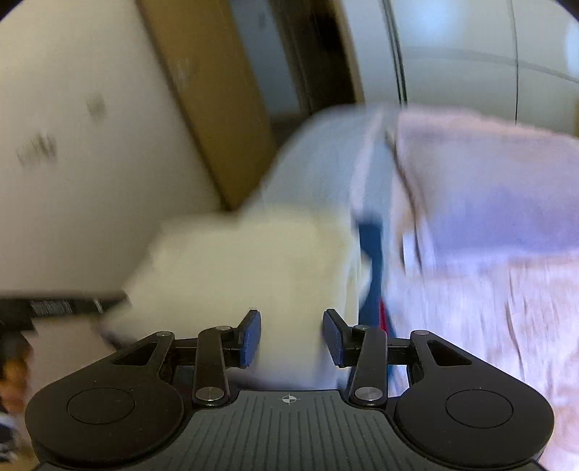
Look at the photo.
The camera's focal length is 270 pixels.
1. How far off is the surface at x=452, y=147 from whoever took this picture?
49.3 centimeters
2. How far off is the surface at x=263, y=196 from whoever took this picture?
69.1 centimeters
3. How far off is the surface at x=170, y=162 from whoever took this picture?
120.5 centimeters
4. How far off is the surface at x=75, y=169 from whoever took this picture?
79.3 centimeters
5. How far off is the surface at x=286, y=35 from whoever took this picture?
179.1 centimeters
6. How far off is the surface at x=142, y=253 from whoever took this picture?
116.3 centimeters
